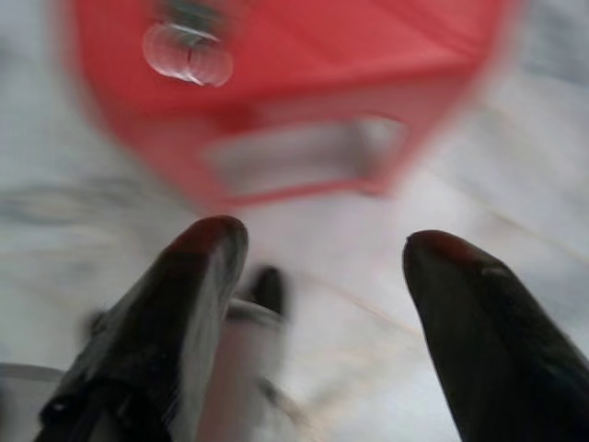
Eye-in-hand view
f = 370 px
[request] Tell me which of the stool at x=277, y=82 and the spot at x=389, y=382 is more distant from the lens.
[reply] the spot at x=389, y=382
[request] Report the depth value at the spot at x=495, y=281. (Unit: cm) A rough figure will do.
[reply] around 7 centimeters
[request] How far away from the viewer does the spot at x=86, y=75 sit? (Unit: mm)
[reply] around 212 millimeters
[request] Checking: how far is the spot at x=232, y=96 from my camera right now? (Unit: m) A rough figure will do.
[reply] around 0.21 meters
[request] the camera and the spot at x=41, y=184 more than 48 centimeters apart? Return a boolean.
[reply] true
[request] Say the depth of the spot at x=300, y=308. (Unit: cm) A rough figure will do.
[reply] around 62 centimeters
